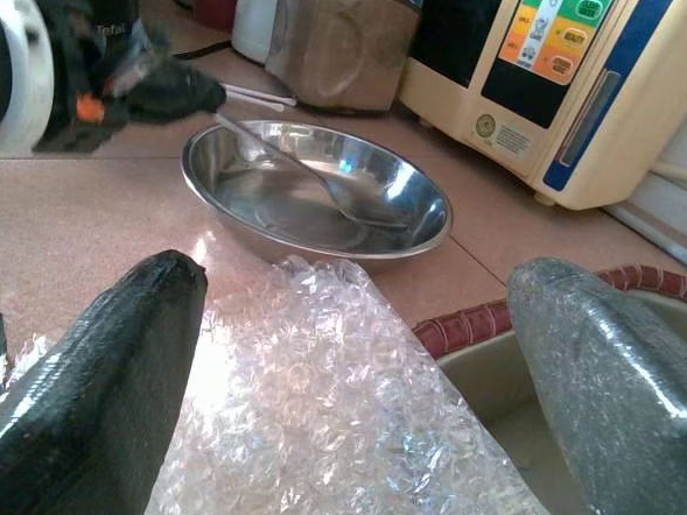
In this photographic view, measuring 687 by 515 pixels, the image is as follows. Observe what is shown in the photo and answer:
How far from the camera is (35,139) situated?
0.560 feet

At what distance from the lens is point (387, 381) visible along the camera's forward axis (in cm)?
15.3

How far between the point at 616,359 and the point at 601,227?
15.39 inches

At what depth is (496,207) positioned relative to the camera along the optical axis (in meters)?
0.387

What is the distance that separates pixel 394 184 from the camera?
1.092ft

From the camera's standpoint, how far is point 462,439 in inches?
5.55

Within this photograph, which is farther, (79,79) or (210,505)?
(79,79)

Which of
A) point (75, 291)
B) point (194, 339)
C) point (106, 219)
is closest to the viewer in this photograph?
point (194, 339)

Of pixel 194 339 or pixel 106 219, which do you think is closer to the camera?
pixel 194 339

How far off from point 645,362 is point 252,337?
12.6 centimetres

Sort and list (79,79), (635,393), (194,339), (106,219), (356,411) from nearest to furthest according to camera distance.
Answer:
(635,393), (194,339), (356,411), (79,79), (106,219)

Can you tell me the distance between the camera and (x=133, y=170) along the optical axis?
29.8cm

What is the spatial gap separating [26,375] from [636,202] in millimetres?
540

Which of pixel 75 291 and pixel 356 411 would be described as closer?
pixel 356 411

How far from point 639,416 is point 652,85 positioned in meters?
0.333

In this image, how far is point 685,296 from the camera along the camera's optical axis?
0.362 metres

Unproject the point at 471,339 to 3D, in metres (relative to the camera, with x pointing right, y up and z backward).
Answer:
(0.071, -0.046, -0.260)

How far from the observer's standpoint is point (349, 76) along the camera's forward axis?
0.434 meters

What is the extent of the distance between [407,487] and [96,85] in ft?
0.620

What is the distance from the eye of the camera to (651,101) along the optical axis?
0.324 metres

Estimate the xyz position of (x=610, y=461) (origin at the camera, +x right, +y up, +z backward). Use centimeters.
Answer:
(3.9, -3.0, -6.8)

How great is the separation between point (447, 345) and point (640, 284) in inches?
8.24

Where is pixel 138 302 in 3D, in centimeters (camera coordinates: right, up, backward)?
(-3.2, -0.7, -7.2)
